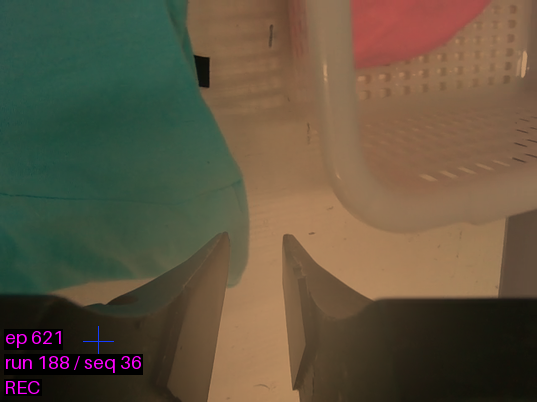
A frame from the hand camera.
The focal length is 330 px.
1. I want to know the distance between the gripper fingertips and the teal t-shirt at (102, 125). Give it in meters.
0.095 m
